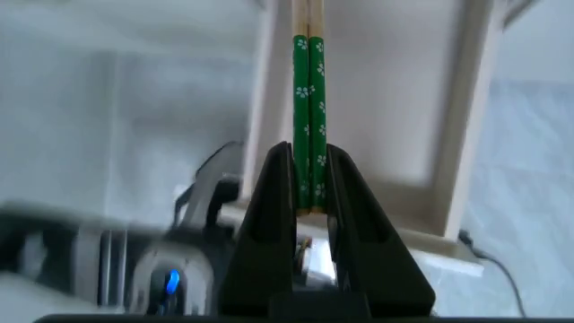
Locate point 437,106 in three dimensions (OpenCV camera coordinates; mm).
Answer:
(275, -99, 529)

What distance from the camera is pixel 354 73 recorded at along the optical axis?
1.854 feet

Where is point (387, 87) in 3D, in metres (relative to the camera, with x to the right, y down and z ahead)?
(0.193, -0.139, 0.552)

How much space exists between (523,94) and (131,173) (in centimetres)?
138.1

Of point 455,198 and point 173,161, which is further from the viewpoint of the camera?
point 173,161

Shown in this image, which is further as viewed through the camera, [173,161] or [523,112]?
[173,161]

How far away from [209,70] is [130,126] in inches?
16.94

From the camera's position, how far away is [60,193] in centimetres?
107.4

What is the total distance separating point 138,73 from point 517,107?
1247 mm

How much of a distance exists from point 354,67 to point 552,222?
728 millimetres

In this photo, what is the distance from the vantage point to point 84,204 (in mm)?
1181

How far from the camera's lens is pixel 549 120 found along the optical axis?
2.511ft

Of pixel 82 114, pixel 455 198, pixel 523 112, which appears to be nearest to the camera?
pixel 455 198

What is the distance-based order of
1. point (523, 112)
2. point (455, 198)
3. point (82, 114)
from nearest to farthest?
point (455, 198)
point (523, 112)
point (82, 114)

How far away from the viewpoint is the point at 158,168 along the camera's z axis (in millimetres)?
1182

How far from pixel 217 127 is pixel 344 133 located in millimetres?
596

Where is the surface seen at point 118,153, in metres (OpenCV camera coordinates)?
(-0.701, -0.029, 1.227)

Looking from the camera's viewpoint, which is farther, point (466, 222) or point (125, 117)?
point (125, 117)

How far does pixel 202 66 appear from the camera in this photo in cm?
102.9

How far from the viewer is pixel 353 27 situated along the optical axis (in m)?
0.54

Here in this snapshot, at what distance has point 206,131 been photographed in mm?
1077

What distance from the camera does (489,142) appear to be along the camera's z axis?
2.680 feet

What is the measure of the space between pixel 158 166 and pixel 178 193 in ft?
0.44
